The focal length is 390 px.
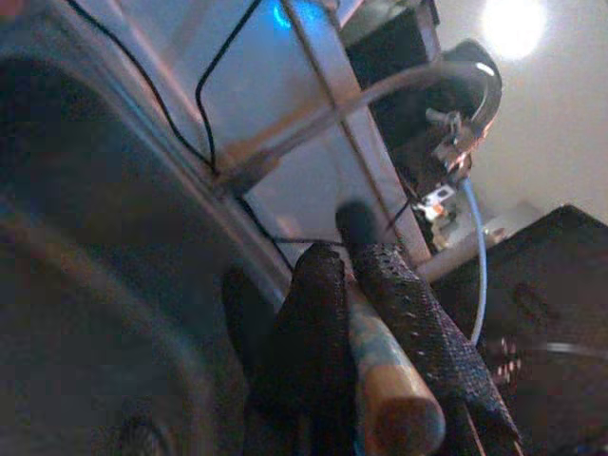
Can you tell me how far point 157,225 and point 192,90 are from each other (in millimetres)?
166

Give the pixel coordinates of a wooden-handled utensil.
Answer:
[389, 398]

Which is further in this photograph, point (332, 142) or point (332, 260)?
point (332, 142)

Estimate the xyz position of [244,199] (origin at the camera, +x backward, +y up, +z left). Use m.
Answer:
(-0.568, 0.041, 0.090)

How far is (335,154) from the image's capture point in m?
0.563

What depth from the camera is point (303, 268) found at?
0.274 ft

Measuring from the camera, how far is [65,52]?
0.315m

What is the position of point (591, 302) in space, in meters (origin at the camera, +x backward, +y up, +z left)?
(-0.442, -0.088, -0.334)

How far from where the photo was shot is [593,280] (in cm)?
45.4

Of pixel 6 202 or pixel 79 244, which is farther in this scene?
pixel 79 244

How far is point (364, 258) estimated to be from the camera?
89mm

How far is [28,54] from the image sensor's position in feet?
0.889

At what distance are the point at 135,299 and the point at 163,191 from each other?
0.152m

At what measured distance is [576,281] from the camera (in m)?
0.462

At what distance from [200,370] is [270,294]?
0.140 m

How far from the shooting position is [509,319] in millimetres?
474

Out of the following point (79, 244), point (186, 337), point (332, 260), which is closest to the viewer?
point (332, 260)

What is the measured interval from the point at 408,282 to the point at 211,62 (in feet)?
1.390
